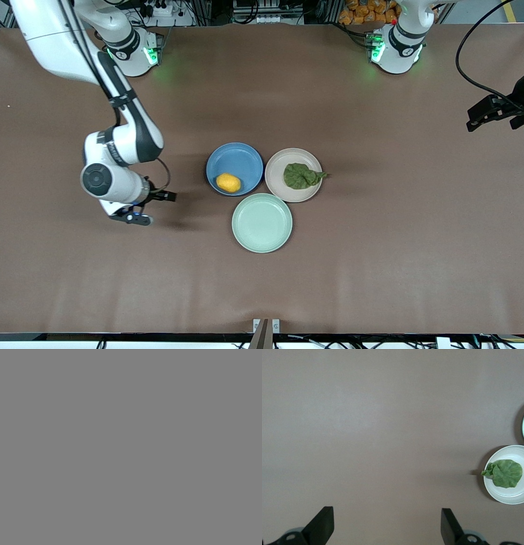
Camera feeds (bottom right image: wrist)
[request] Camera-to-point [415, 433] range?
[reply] Around 60.5 centimetres.
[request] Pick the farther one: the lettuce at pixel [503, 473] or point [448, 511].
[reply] The lettuce at pixel [503, 473] is the farther one.
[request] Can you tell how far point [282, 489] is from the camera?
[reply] Depth: 65.3 centimetres.
